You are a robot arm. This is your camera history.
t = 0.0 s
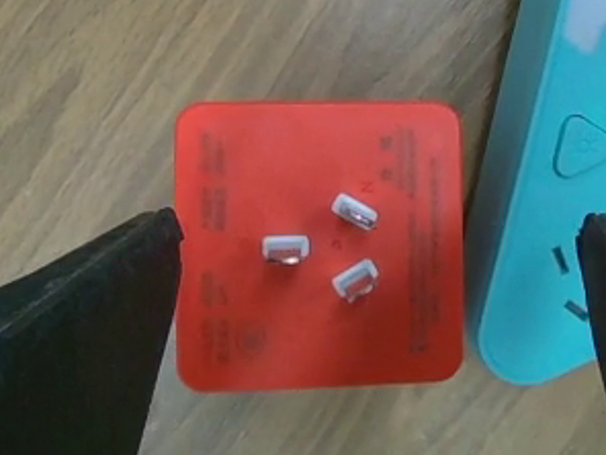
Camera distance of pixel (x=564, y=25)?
Approx. 7.0 in
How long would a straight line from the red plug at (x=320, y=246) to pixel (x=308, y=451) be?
Approx. 3.5 in
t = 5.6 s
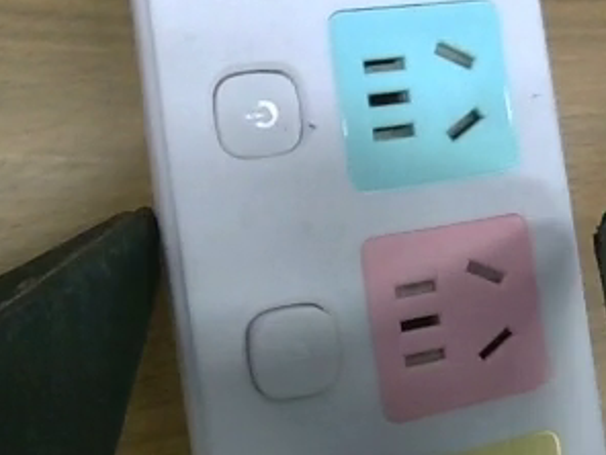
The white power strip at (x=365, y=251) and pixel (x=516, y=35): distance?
Approx. 2.0 in
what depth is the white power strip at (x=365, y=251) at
Approx. 5.6 in
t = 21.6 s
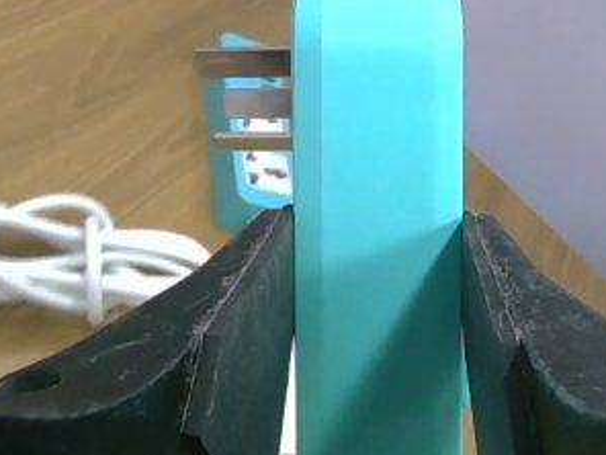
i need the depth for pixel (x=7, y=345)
Approx. 16.5 in
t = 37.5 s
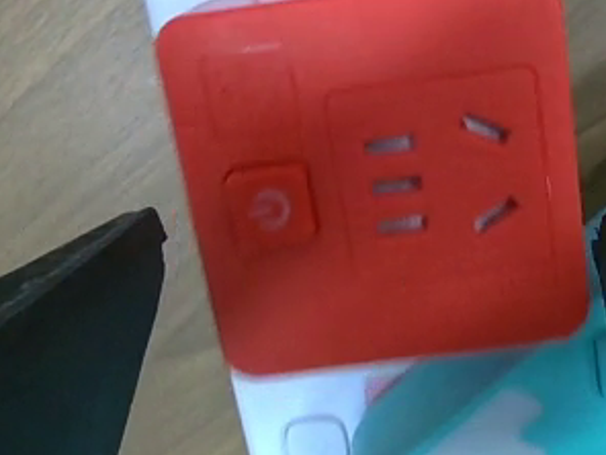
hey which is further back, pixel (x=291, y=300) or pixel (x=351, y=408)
Pixel (x=351, y=408)
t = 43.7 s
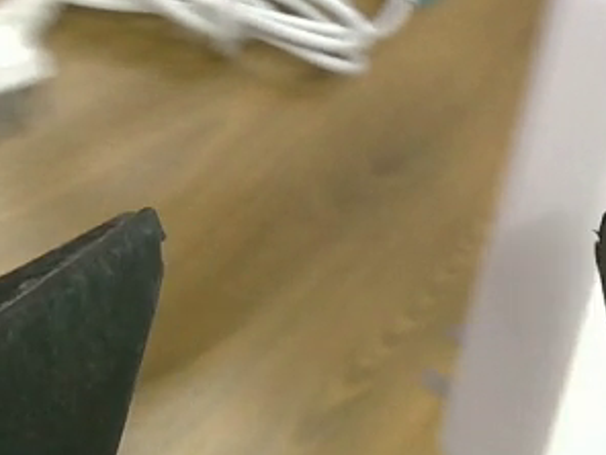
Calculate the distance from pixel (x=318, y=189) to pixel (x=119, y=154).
Approx. 3.9 in
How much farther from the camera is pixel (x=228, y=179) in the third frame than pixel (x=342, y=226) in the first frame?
14.3 in
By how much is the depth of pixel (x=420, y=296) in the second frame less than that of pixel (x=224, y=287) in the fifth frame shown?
8.7 in
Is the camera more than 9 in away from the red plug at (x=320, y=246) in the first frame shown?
No
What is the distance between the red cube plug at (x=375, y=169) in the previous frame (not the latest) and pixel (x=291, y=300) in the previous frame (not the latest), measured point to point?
Approx. 1.0 in
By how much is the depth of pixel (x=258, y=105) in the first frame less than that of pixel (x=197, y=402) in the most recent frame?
7.1 in
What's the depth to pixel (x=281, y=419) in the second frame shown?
Approx. 5.4 in
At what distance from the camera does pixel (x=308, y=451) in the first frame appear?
Approx. 9.3 in
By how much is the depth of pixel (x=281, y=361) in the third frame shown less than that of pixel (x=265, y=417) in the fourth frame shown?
2.9 in
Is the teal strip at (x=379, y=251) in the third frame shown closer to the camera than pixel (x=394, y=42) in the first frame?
Yes
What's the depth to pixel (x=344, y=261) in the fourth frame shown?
Approx. 4.8 in
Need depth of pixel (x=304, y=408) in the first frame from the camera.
Approx. 9.2 in
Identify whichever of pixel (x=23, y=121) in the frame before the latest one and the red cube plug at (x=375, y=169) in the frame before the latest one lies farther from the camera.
Pixel (x=23, y=121) in the frame before the latest one
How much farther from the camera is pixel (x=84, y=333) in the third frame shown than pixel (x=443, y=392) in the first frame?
8.4 in
